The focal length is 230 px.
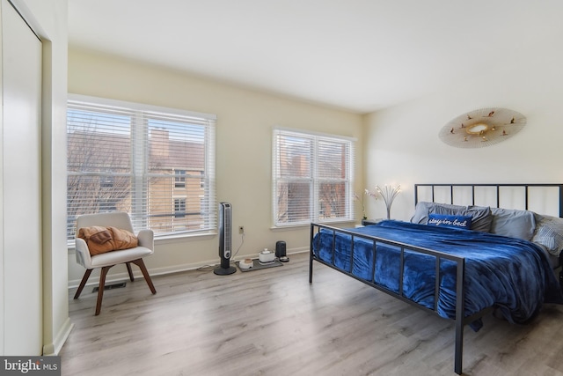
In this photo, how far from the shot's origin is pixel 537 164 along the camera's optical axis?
263 cm

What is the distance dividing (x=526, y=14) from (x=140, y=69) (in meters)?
3.91

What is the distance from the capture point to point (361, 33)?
2.22 meters

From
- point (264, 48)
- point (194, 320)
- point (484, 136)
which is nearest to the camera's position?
point (194, 320)

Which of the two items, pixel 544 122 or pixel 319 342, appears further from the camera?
pixel 544 122

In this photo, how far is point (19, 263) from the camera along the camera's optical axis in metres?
1.24

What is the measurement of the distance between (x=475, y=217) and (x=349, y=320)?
2.04 m

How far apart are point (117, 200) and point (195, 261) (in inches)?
47.7

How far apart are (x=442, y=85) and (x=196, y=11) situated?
10.8ft

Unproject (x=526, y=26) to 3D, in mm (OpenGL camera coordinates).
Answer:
(2250, 1479, -2123)

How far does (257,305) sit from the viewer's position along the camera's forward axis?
219 cm

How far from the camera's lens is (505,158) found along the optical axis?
2.86 m

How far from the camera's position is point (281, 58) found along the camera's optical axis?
8.73 feet

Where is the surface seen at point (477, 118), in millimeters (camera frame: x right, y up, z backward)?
(2580, 916, -3047)

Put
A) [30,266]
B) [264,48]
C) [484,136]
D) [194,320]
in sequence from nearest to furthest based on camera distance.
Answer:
1. [30,266]
2. [194,320]
3. [264,48]
4. [484,136]

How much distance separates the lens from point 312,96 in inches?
146

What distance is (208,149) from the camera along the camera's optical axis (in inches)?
127

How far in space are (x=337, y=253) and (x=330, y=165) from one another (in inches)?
87.0

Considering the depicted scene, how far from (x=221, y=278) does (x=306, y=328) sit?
1340mm

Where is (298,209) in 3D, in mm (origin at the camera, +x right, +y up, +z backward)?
(295, -363, -3975)

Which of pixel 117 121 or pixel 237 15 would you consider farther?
pixel 117 121

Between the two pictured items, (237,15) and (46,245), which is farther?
(237,15)

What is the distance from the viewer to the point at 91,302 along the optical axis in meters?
2.21
